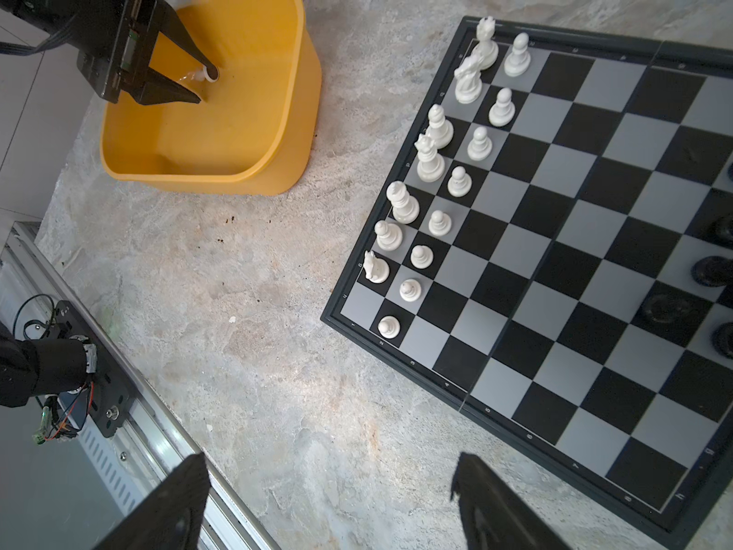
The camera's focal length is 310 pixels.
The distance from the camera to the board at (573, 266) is 9 in.
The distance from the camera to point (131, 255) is 15 in.
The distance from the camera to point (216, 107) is 14 in.
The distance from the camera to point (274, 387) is 11 in.
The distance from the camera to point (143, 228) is 15 in.
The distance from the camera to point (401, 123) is 11 in.
